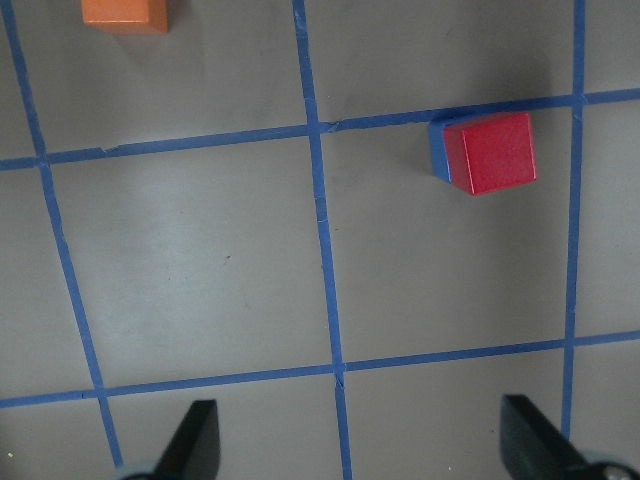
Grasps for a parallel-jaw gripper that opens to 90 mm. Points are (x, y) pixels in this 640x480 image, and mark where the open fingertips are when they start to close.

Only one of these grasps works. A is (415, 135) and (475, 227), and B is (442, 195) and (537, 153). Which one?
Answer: B

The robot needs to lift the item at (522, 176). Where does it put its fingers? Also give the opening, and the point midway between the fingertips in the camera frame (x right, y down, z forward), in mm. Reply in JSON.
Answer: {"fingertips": [[452, 105], [517, 194]], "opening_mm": 88, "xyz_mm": [125, -68, 355]}

